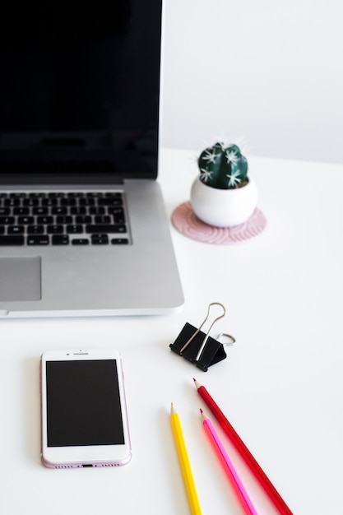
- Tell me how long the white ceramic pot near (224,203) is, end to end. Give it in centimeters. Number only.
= 6.6
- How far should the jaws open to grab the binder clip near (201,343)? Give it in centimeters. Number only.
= 4.4
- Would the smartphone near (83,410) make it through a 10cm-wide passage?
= yes
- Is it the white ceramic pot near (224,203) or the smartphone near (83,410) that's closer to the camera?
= smartphone
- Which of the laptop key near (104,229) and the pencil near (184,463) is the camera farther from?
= laptop key
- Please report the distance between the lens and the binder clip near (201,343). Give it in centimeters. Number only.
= 90.3
